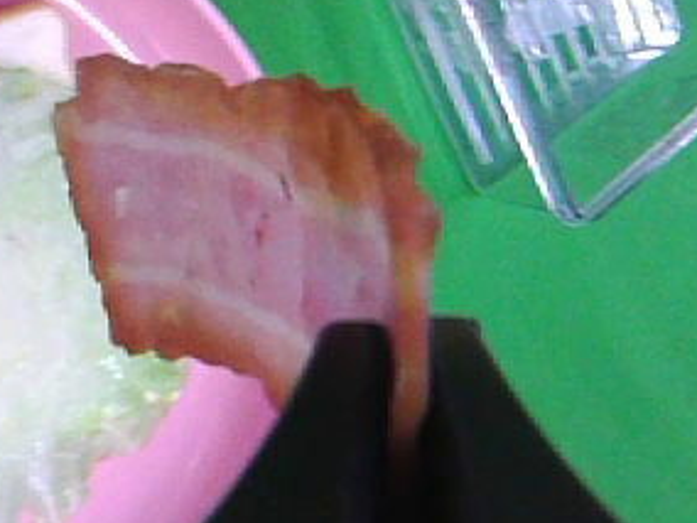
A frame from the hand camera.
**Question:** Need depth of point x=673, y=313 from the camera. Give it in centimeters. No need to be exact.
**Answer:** Around 48 cm

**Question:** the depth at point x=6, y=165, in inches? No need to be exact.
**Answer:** Around 11 in

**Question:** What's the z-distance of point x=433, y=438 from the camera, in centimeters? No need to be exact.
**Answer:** Around 10 cm

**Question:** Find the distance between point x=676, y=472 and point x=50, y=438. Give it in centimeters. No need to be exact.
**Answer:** Around 27 cm

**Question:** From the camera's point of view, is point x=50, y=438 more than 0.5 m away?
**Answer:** Nope

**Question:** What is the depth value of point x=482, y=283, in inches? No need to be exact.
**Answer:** Around 16 in

